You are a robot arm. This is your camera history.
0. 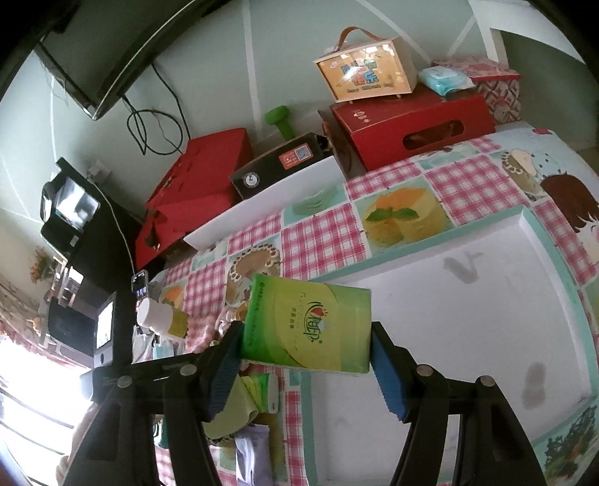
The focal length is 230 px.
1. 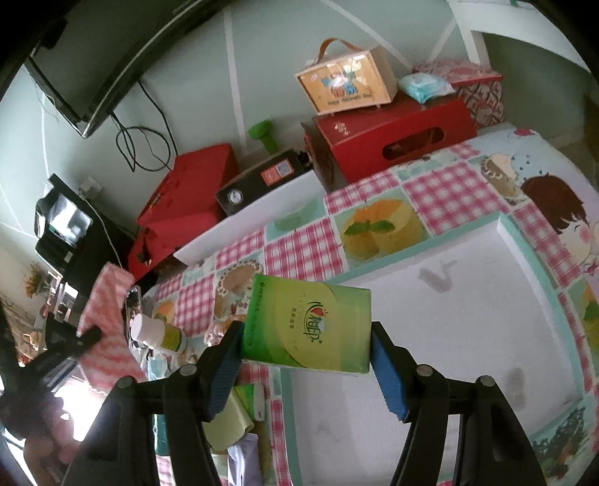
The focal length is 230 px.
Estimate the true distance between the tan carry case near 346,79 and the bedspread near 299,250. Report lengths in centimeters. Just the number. 39.4
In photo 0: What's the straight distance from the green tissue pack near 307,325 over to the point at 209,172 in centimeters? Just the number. 48.6
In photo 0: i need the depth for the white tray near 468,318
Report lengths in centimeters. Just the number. 16.9
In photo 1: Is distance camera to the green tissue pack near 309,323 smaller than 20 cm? Yes
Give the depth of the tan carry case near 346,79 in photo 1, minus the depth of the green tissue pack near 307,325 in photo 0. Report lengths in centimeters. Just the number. 30.6
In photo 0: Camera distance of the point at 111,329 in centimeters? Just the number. 14.8
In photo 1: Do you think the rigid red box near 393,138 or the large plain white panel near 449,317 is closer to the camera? large plain white panel
